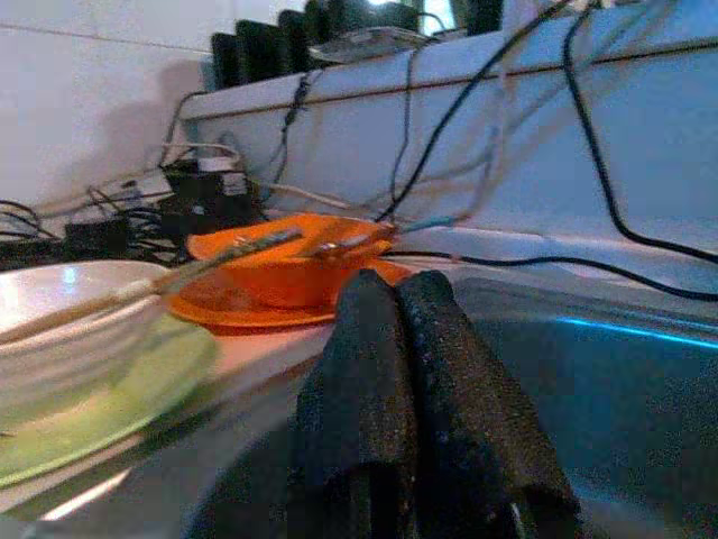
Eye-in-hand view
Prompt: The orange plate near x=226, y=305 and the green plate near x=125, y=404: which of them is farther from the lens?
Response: That would be the orange plate.

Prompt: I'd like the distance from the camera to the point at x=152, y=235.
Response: Estimated at 678 millimetres.

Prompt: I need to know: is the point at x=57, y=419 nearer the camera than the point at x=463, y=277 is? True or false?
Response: true

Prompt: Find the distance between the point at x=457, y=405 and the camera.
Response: I'd say 61 millimetres.

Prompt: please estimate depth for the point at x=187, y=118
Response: 828 millimetres from the camera.

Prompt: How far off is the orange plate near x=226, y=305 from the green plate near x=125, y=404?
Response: They're about 162 millimetres apart.

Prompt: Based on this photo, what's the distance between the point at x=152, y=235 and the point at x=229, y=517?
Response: The distance is about 552 millimetres.

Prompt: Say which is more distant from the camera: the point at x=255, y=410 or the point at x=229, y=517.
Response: That would be the point at x=255, y=410.

